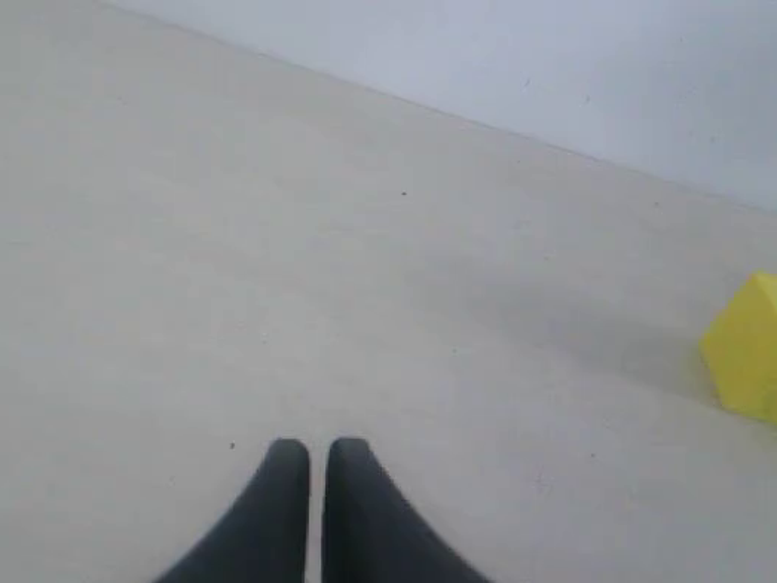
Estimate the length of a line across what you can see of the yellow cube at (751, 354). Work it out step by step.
Actual size ≈ 8.2 cm
Opposite edges: (751, 274), (751, 417)
Apparent size = 417 - 274 = 143 px
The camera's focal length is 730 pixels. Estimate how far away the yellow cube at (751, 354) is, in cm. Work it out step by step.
Depth = focal length * actual size / apparent size = 730 * 8.2 / 143 = 41.9 cm
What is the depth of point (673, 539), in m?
0.338
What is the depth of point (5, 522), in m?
0.268
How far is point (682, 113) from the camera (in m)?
0.620
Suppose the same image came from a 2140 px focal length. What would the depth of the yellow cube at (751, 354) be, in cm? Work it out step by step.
Depth = focal length * actual size / apparent size = 2140 * 8.2 / 143 = 122.7 cm
